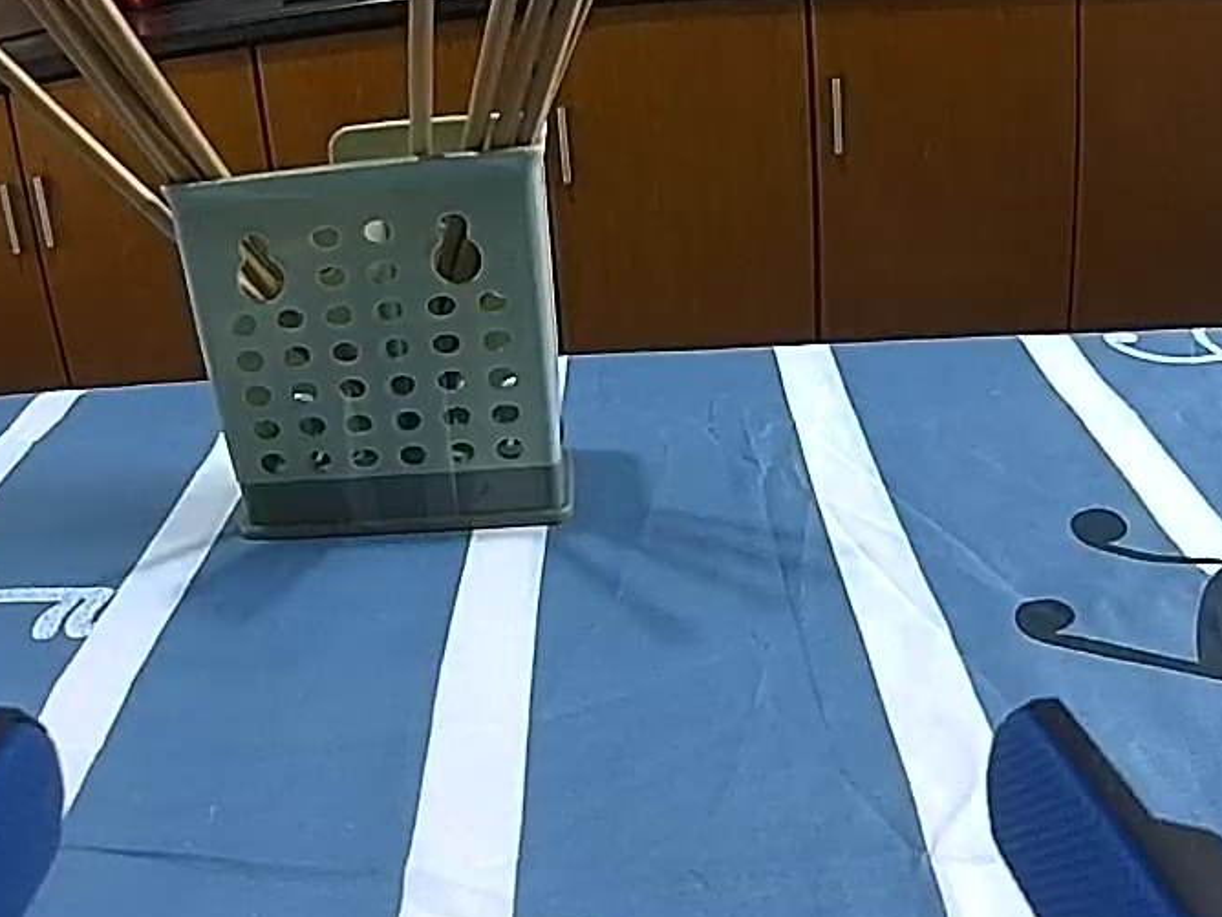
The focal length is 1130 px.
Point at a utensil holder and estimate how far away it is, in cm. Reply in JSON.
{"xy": [385, 399], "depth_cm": 40.3}
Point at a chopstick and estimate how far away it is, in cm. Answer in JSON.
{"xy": [487, 94], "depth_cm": 34.4}
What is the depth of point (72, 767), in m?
0.308
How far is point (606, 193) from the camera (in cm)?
152.2
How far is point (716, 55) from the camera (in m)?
1.443
